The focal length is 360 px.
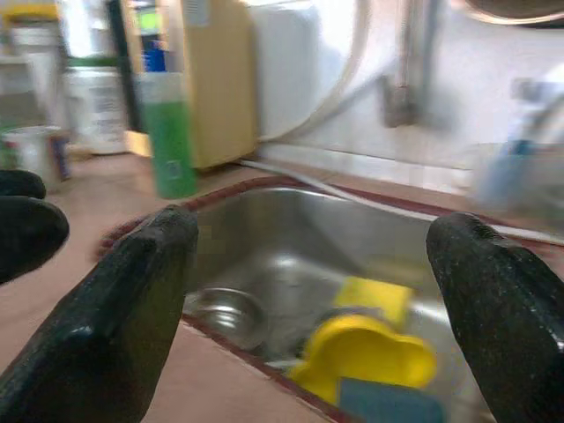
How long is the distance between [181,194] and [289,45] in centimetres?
31.6

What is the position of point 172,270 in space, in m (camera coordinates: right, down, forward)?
(-0.024, 0.014, 0.077)

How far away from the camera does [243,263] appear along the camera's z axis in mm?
588

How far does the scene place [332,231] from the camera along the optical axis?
0.56 m

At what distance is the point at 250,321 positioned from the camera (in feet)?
1.61

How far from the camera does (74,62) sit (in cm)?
71.7

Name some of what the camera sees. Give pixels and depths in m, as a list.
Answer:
- drain (225,307): 0.507 m
- yellow sponge (375,299): 0.494 m
- yellow cup (360,352): 0.349 m

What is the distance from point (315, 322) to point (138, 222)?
272 mm

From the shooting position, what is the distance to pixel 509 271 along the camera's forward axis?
68mm

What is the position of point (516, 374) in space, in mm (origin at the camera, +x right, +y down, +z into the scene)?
(43, 30, 64)

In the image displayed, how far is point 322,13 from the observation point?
554 millimetres

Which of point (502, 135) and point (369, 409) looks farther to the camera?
point (502, 135)

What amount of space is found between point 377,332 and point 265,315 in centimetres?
20.2

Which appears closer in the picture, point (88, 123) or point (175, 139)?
point (175, 139)

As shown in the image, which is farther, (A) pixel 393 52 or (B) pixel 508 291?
(A) pixel 393 52

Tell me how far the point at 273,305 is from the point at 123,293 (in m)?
0.50

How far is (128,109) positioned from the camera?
66.4cm

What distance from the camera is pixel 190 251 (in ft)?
0.30
